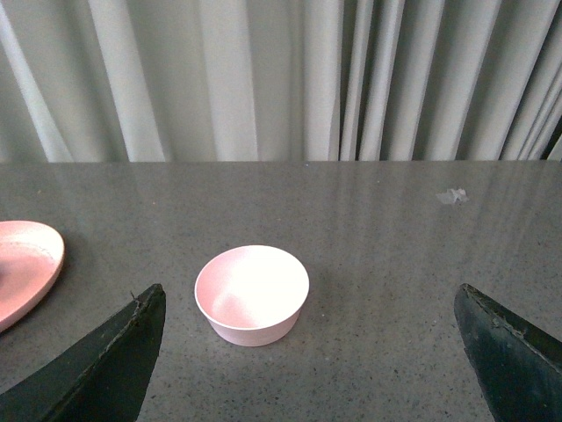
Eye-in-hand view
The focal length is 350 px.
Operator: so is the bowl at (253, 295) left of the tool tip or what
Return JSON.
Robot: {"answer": true}
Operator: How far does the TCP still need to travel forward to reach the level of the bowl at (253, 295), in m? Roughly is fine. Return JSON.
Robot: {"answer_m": 0.24}
